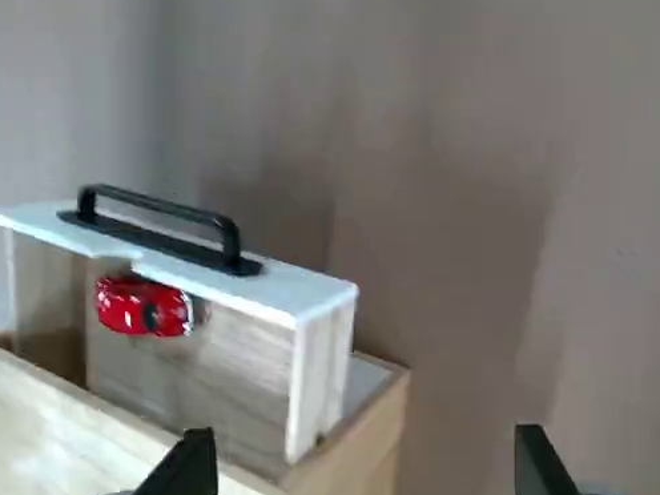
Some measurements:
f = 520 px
If this photo were flipped top-to-bottom, on which side would the handle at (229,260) appear, left or right? -> left
Sorting the image centre and the handle by x descending, which comes first, the object or the centre? -> the centre
In a 180-degree rotated copy of this photo, is the gripper to the right of the red toy car? -> no
